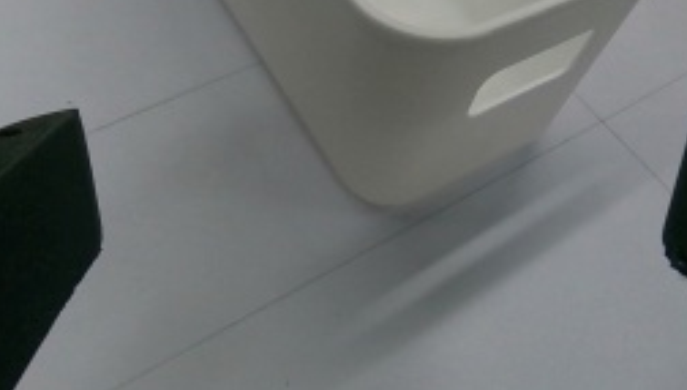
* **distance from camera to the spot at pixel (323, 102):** 7.4in.
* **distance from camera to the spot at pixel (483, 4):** 9.5in.
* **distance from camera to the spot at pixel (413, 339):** 7.5in.
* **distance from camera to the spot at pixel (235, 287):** 7.7in.
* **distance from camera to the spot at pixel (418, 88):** 5.6in.
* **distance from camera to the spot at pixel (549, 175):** 8.7in.
